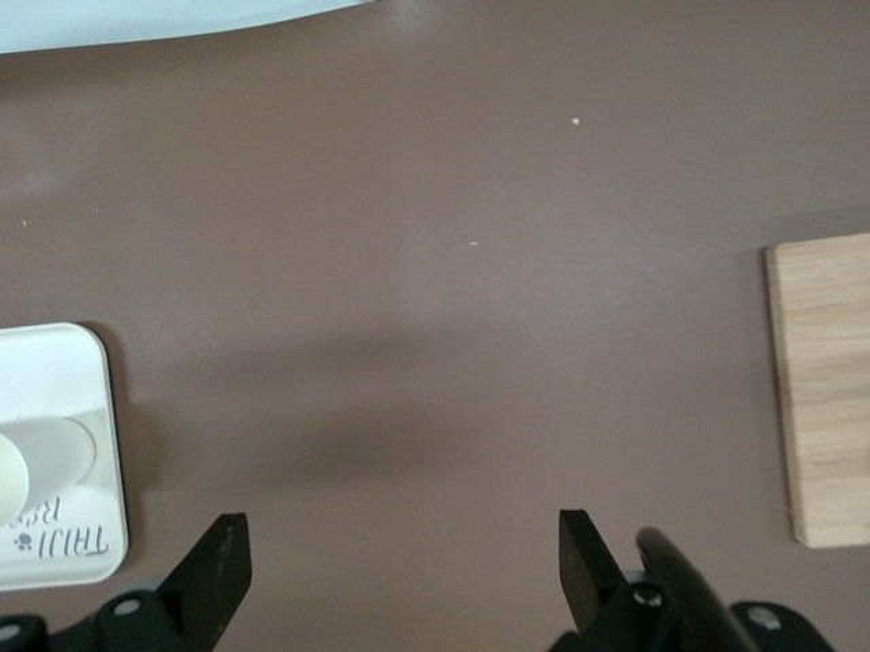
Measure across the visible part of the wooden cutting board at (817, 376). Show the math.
Real size ≈ 23.8 cm
Edge pixels: (817, 241), (817, 546)
Size in pixels = 546 - 241 = 305 px
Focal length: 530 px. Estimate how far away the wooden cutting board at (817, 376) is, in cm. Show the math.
Distance = focal length × real size / size in pixels = 530 × 23.8 / 305 = 41.4 cm
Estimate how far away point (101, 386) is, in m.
0.440
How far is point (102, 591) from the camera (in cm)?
45.3
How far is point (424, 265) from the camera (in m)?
0.429
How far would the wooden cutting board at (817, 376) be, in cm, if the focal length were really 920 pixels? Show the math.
Distance = focal length × real size / size in pixels = 920 × 23.8 / 305 = 71.8 cm
